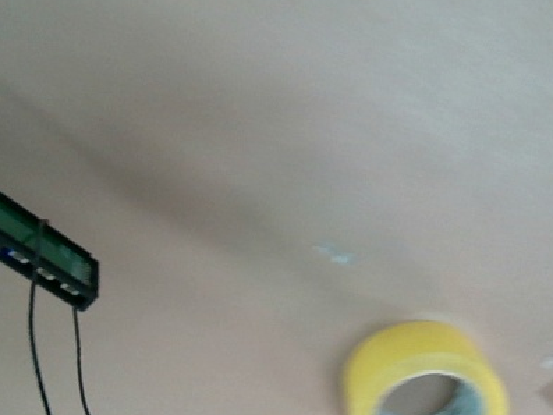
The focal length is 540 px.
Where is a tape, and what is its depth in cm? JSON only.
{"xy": [410, 350], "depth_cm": 38.8}
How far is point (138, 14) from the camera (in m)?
0.337
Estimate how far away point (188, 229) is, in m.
0.388
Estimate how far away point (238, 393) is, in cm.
43.7
